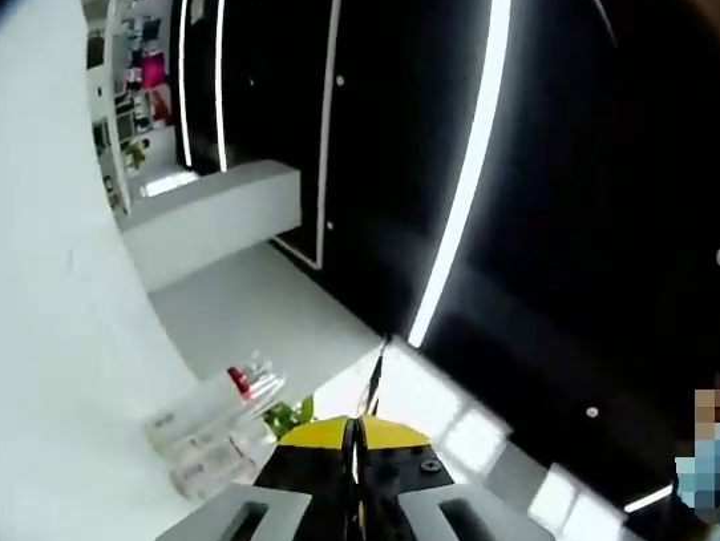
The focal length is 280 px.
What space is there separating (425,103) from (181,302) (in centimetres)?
342.8

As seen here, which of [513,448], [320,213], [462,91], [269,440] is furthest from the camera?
[320,213]

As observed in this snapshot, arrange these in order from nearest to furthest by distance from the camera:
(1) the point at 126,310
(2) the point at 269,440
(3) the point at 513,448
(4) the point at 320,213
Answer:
(2) the point at 269,440 < (1) the point at 126,310 < (3) the point at 513,448 < (4) the point at 320,213

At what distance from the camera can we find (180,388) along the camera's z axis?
1.843 feet

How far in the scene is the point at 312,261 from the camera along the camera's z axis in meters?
3.694

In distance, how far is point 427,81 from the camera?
178.4 centimetres

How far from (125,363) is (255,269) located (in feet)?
11.969

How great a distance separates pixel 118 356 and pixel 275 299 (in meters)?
3.180

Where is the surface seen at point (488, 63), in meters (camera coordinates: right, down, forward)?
(0.751, -1.213, 1.181)

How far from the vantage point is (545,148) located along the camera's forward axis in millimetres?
1440

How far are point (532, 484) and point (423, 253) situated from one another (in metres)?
2.618

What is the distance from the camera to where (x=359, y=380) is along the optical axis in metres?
2.628

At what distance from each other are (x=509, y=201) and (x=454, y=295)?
39.16 inches

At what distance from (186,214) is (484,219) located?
8.485 ft

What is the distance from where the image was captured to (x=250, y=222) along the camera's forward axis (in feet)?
9.408

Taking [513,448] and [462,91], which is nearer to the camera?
[462,91]

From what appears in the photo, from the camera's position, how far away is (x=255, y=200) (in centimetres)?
277.4

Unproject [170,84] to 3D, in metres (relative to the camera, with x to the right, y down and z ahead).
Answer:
(-3.614, -3.730, 3.657)

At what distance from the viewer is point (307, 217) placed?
3365 mm

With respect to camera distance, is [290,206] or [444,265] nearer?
[444,265]

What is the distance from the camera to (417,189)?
2289 millimetres

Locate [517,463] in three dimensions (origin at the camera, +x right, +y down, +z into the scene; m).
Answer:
(1.603, 1.876, 1.990)

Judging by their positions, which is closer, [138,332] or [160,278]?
[138,332]
